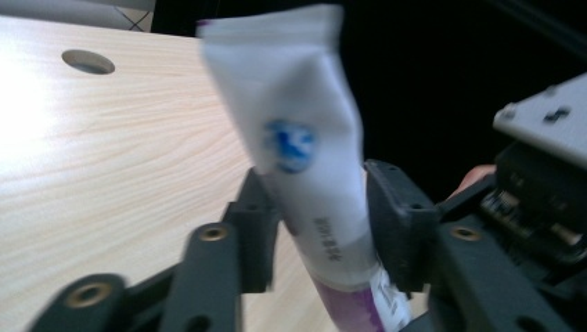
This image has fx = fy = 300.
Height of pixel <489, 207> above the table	14.9 cm
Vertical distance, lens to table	20.0 cm
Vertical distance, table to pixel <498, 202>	15.2 cm
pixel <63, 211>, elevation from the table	0.0 cm
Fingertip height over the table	14.0 cm
